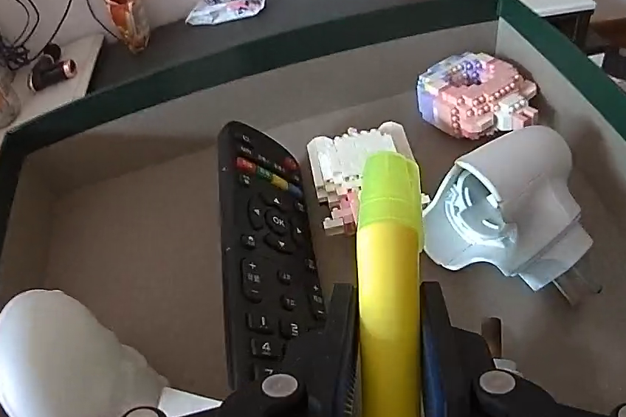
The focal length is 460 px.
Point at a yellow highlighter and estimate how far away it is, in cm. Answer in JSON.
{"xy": [389, 322], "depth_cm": 9.5}
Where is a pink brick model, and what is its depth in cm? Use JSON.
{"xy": [477, 97], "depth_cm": 21.0}
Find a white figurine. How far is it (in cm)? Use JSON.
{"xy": [53, 366], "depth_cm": 9.9}
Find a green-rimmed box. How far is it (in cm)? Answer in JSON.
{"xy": [245, 63], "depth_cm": 20.9}
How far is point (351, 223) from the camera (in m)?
0.18
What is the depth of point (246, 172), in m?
0.18
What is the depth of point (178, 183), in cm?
21.7
